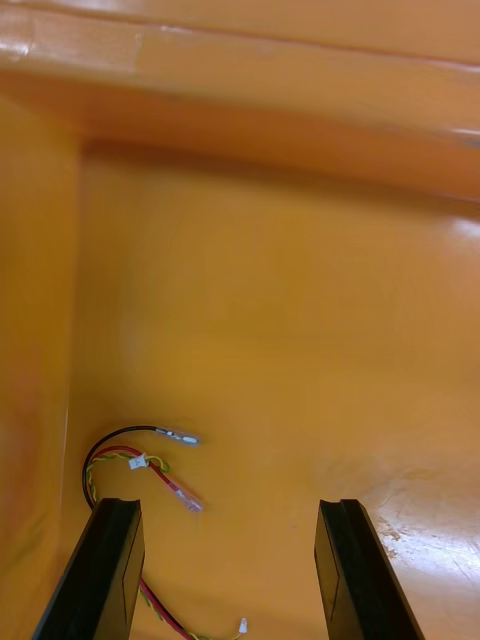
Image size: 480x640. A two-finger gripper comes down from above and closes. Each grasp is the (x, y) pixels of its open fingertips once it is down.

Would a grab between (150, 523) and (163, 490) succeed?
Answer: No

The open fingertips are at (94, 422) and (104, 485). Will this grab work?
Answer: No

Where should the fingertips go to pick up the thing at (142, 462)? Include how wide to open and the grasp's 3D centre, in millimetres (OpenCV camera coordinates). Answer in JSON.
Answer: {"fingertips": [[135, 490], [164, 418]], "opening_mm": 45, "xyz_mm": [-41, 68, 197]}

